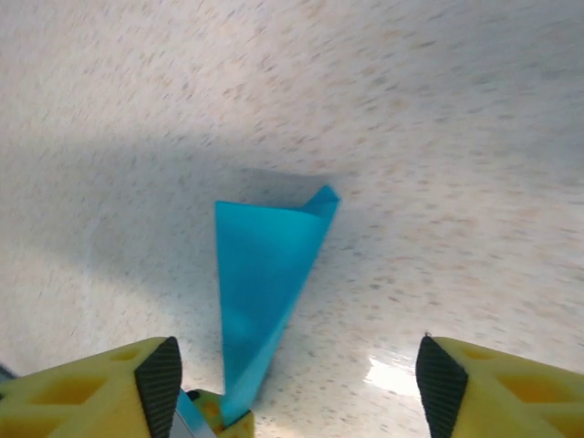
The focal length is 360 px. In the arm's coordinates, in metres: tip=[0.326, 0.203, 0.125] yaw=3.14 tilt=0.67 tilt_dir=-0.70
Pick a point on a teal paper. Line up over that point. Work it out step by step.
Teal paper: pixel (268, 245)
Where the gripper would land: (411, 276)
Offset right in the picture ≈ -0.088 m
Offset up in the picture ≈ 0.013 m
Picture right, in the arm's axes = (cos(yaw), sin(yaw)) = (cos(3.14), sin(3.14)) = (-1.000, 0.002)
Picture up, in the arm's axes = (-sin(yaw), cos(yaw)) = (-0.002, -1.000)
Move = offset right × picture right + offset up × picture up = -0.088 × (-1.000, 0.002) + 0.013 × (-0.002, -1.000) = (0.088, -0.013) m
Target = tip + move = (0.326, 0.203) + (0.088, -0.013) = (0.414, 0.190) m
Length of the move = √(0.088² + (-0.013)²) = 0.089 m
Lined up already (within 0.02 m)? 0.089 ≥ 0.02, so no
